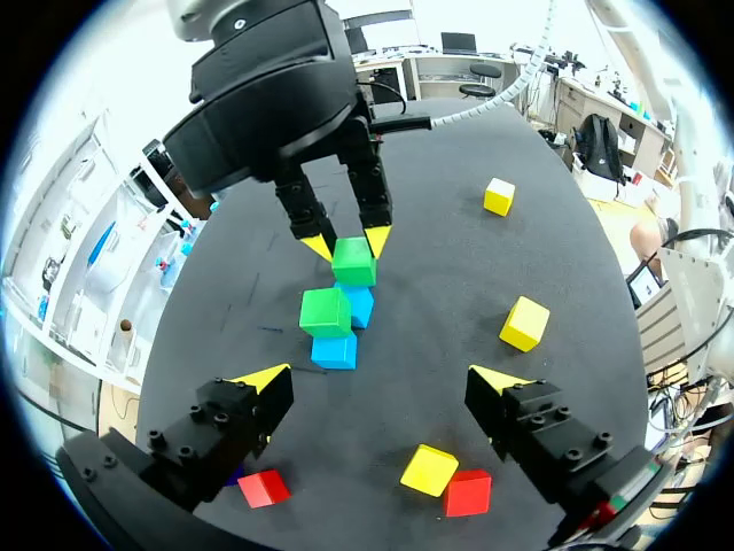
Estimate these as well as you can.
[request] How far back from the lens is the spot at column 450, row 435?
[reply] 15.6 centimeters.
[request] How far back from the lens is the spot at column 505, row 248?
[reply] 23.4 centimeters.
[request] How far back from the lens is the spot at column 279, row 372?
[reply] 9.1 centimeters.
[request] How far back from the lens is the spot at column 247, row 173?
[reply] 6.1 centimeters.
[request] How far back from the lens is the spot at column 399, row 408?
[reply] 17.6 centimeters.
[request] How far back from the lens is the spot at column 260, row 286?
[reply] 27.1 centimeters.
